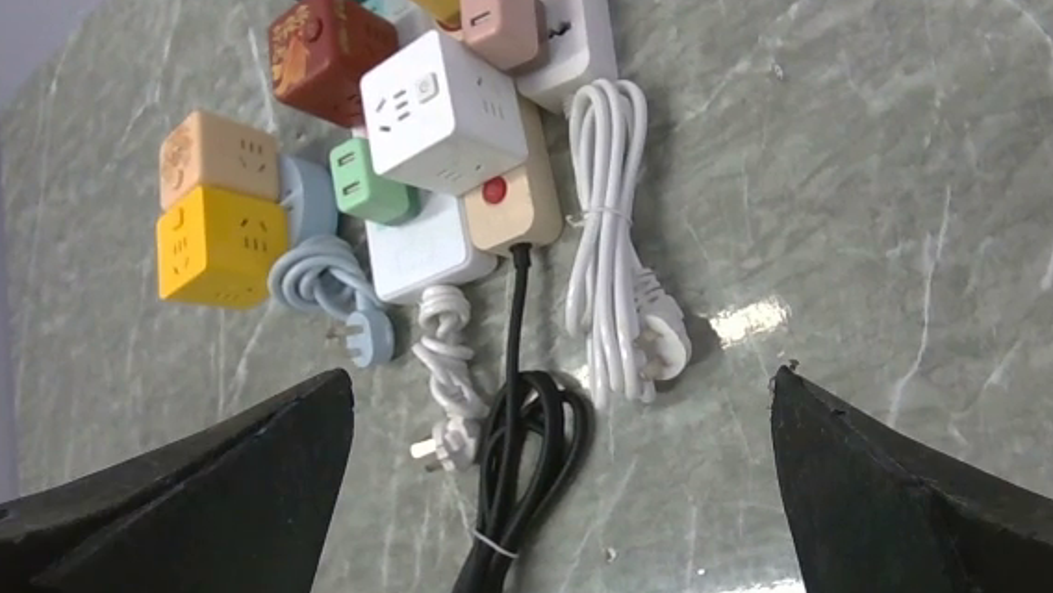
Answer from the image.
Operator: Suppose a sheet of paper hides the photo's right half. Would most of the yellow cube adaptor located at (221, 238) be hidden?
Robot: no
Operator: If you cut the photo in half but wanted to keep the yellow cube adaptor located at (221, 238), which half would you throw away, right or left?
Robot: right
